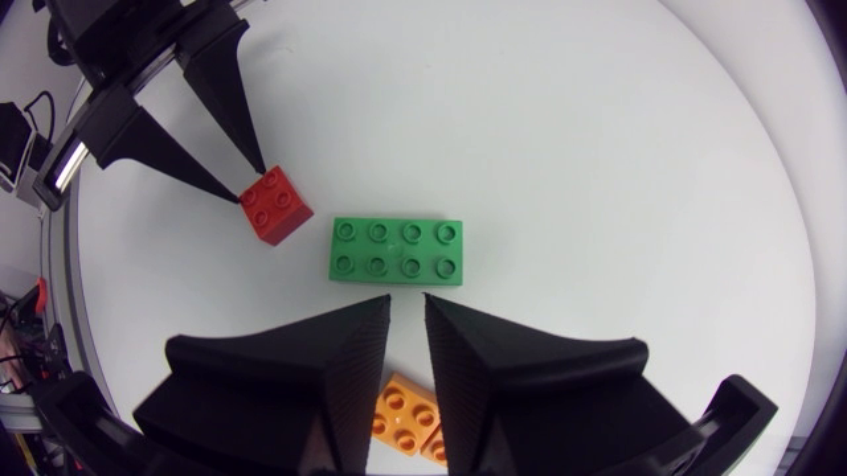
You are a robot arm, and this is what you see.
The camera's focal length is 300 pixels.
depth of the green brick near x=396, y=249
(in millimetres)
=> 141 mm
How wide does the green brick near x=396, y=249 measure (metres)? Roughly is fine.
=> 0.03 m
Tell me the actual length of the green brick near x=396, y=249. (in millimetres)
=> 62 mm
